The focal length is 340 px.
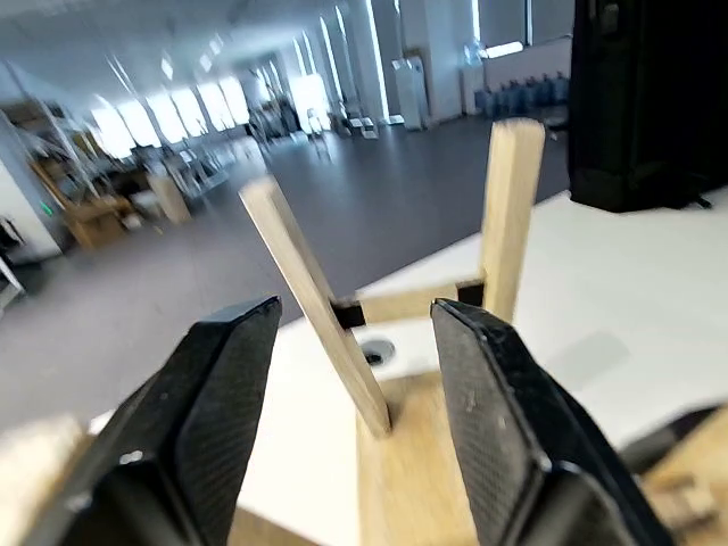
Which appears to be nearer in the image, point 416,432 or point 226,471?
point 226,471

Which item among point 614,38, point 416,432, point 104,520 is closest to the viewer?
point 104,520

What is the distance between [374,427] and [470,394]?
26.6cm

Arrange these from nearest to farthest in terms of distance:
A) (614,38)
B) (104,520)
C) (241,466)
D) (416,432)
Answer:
(104,520)
(241,466)
(416,432)
(614,38)

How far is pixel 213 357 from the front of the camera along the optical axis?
0.210ft

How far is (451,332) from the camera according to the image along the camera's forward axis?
3.32 inches

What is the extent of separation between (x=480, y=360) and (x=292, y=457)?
1.017 ft

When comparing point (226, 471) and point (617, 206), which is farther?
point (617, 206)

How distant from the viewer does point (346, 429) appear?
33.9 centimetres

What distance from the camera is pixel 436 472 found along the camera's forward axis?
258 mm

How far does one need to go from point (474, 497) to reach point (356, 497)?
249 mm

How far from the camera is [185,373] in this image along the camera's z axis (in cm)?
6.1

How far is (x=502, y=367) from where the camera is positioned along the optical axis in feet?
0.202

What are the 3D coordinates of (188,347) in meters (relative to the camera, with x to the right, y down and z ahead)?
(-0.035, 0.011, 0.067)

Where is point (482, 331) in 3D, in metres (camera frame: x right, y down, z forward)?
(0.024, 0.008, 0.070)

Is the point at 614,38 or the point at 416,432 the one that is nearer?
the point at 416,432

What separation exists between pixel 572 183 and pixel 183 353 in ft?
2.560

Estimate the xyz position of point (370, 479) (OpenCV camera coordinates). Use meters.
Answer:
(0.003, 0.145, 0.266)

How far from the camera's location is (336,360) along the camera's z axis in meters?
0.264

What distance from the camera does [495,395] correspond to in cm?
6.0

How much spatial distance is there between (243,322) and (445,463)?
240 mm

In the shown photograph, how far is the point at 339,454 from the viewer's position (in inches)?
12.52

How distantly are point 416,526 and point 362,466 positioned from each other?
3.17 inches
